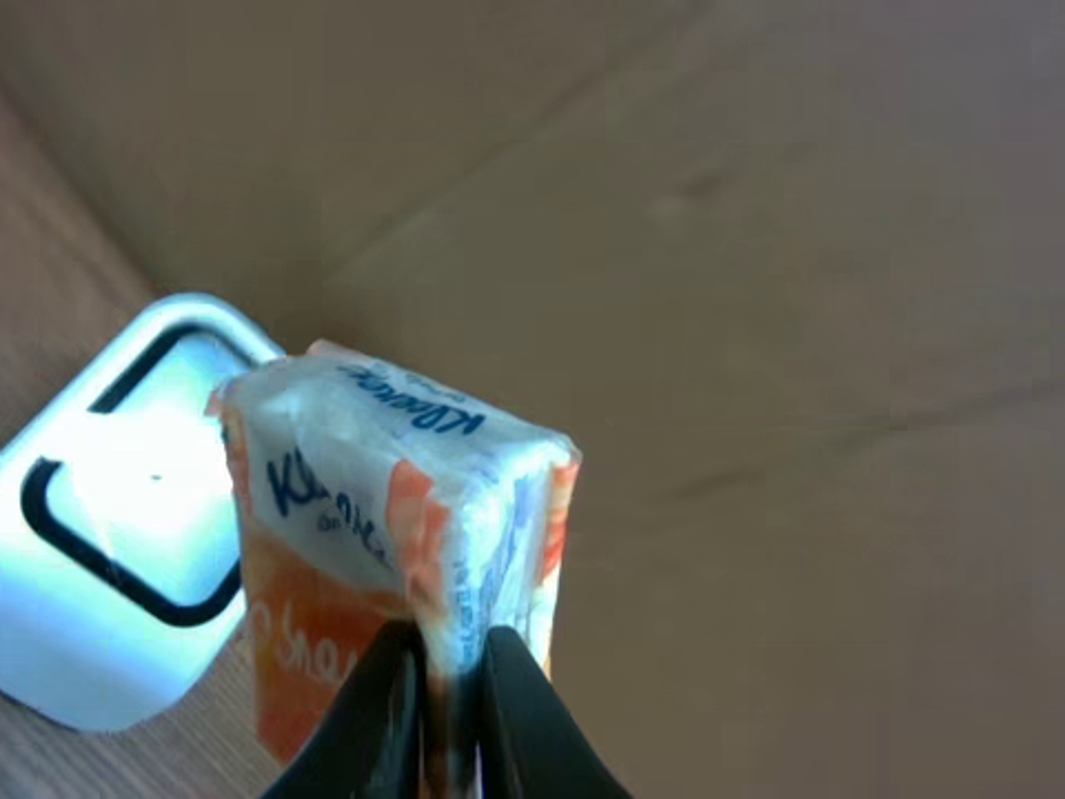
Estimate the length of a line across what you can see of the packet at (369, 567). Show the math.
Actual size ≈ 4.9 cm
Edges: (243, 548), (555, 596)
Size in pixels = √((555 - 243)² + (596 - 548)²) = 316 px
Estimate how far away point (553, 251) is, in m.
0.253
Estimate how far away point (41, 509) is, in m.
0.205
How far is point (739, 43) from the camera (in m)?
0.200
